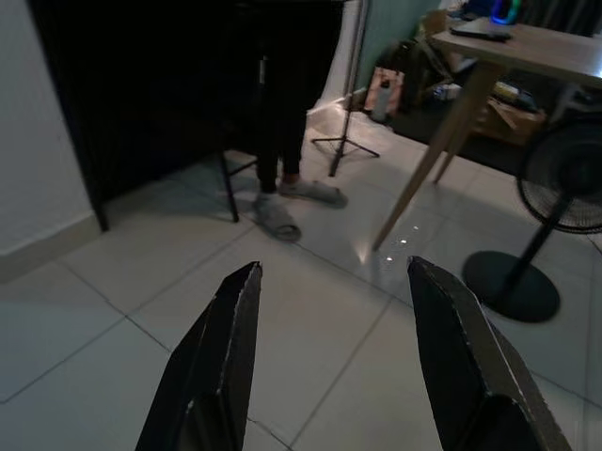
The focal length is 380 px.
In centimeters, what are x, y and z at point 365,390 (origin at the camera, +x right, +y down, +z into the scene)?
(14.0, 37.8, 88.4)

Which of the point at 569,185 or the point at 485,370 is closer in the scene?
the point at 485,370

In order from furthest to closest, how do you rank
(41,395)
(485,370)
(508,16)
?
(508,16)
(41,395)
(485,370)

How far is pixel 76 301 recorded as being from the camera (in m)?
0.979

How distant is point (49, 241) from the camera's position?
1.051m

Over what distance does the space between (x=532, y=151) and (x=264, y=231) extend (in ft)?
2.684

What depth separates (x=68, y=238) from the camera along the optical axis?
42.95 inches

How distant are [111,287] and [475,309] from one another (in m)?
1.103

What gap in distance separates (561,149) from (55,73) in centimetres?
126.3

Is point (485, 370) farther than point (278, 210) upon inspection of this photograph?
No

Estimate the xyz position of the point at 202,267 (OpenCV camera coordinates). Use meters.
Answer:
(-0.298, 0.119, 1.122)

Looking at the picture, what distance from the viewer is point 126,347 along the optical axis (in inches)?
35.39

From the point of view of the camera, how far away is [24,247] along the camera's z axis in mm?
1002

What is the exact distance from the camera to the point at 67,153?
990 mm

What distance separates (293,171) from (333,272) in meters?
0.442

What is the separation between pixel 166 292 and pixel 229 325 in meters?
1.031

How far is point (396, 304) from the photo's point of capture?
43.27 inches

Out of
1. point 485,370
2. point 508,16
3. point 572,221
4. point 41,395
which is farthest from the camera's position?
point 508,16

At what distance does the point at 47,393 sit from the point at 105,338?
0.491 feet

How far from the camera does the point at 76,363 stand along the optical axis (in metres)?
0.859

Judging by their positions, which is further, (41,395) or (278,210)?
(278,210)

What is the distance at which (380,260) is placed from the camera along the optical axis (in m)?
1.241

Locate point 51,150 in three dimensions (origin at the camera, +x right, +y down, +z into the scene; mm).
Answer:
(-635, -191, 956)
